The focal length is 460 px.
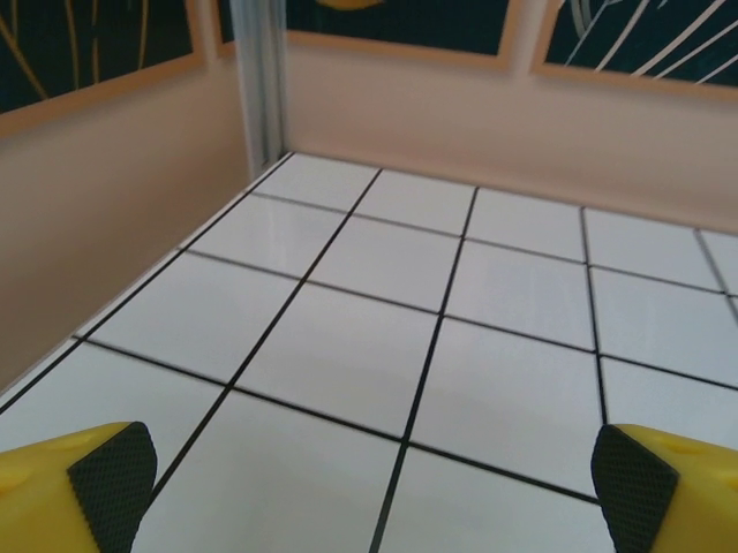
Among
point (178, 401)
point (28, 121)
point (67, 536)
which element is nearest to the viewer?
point (67, 536)

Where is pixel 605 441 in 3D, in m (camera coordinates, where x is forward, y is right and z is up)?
(0.089, 0.047, -0.032)

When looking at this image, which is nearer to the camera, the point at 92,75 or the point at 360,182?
the point at 92,75

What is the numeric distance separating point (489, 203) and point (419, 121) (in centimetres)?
11.8

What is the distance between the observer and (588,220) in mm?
417

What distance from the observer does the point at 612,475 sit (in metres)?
0.087

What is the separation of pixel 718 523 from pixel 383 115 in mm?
468

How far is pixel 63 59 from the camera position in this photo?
0.927 feet

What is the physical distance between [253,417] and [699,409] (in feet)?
0.811

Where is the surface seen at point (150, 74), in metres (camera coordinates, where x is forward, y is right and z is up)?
(0.349, -0.167, 0.158)

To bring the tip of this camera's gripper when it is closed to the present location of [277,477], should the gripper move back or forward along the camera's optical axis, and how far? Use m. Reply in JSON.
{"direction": "forward", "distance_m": 0.118}

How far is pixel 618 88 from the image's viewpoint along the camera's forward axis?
0.402m

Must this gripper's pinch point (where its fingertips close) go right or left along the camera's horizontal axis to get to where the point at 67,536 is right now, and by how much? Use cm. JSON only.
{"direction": "left", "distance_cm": 4.8}

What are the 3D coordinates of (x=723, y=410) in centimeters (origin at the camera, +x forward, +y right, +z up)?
(25.4, 20.1, -7.4)

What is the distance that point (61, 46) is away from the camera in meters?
0.280

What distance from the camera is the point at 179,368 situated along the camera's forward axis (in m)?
0.260

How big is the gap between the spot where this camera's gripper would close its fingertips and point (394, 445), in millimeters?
144

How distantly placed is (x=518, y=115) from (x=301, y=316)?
0.300 m

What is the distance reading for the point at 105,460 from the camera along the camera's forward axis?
79mm

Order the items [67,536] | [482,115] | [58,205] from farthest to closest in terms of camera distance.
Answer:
1. [482,115]
2. [58,205]
3. [67,536]

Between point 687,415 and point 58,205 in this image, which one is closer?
point 687,415

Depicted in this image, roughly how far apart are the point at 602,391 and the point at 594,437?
35 millimetres

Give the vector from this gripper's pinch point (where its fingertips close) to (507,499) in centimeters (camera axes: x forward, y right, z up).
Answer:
(11.5, 6.4, -6.8)

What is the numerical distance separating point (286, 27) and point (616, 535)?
499 mm

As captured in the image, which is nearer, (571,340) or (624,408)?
(624,408)

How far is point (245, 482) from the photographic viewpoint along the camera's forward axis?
20.9 centimetres

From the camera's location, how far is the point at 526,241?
0.384 meters
